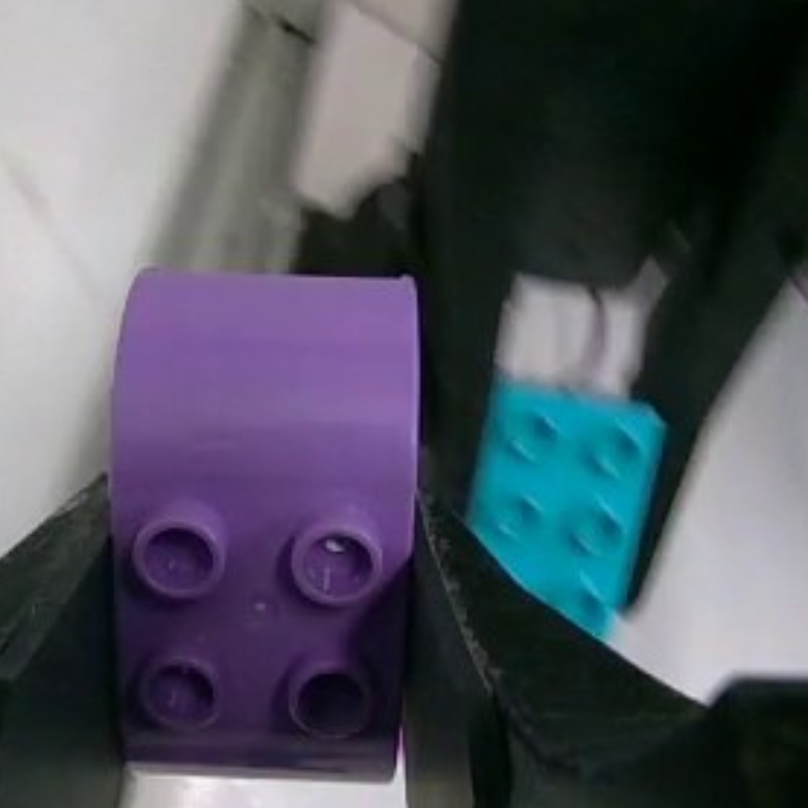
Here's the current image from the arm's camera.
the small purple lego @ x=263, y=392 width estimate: 3.3 centimetres
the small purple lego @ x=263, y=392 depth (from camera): 12.5 centimetres
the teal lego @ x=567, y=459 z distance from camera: 22.1 centimetres
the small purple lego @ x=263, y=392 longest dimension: 5.7 centimetres
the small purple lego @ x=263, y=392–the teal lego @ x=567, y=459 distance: 11.2 centimetres
